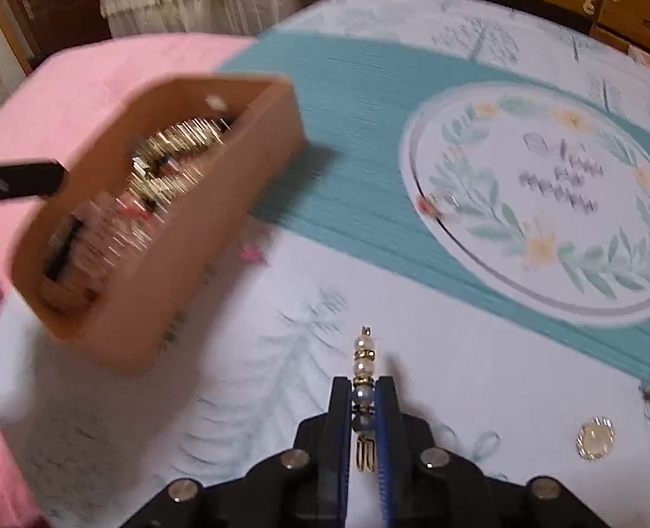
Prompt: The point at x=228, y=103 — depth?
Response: Around 0.224m

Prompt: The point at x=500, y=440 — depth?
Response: Around 0.121m

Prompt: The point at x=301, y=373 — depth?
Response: Around 0.151m

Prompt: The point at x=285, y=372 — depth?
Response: Around 0.152m

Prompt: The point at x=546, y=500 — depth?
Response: Around 0.053m

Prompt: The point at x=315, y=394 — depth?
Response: Around 0.145m

